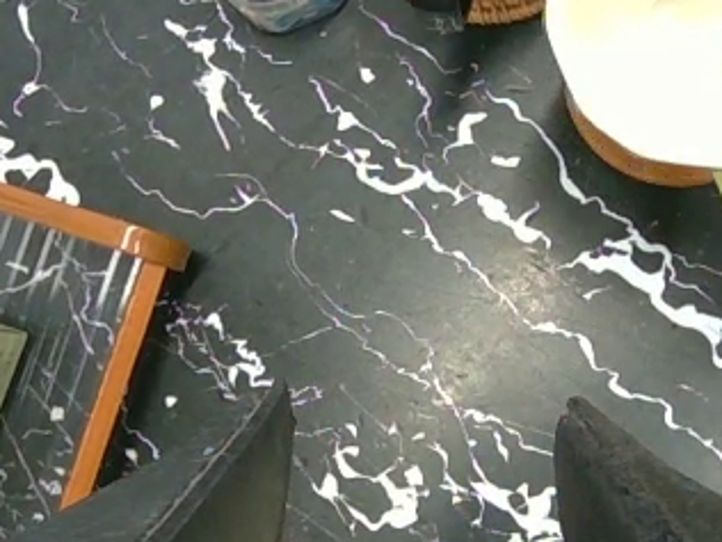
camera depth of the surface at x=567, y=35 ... 224 mm.
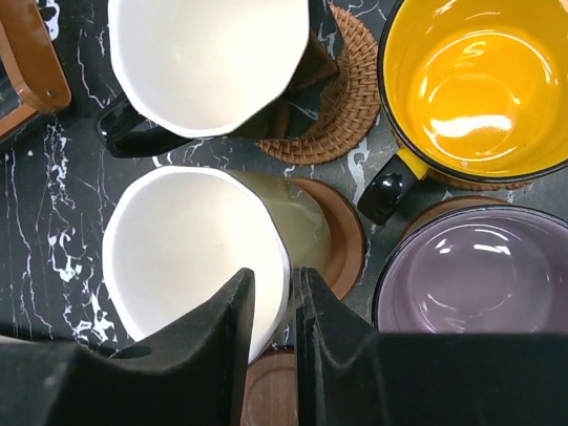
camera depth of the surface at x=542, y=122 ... 207 mm.
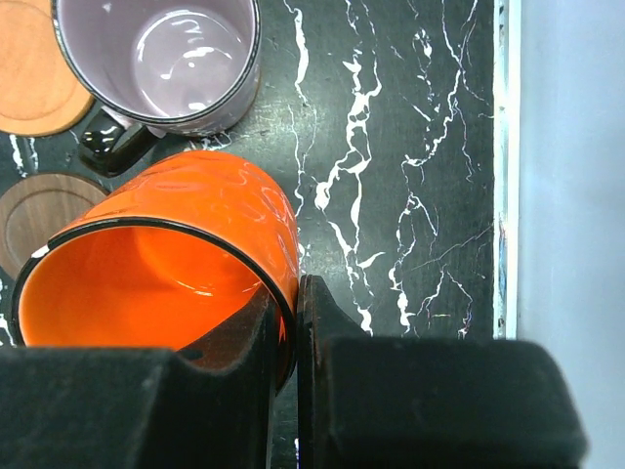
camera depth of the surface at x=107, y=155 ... 189 mm.
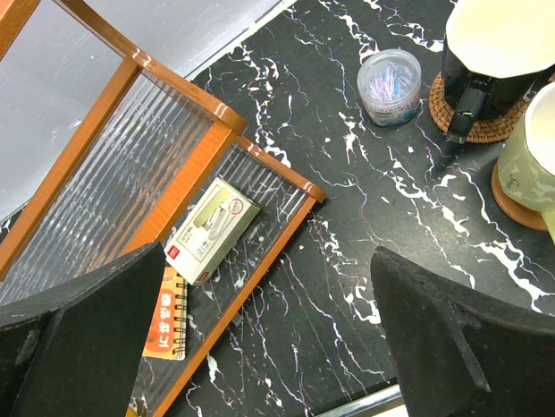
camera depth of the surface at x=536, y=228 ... 315 mm.
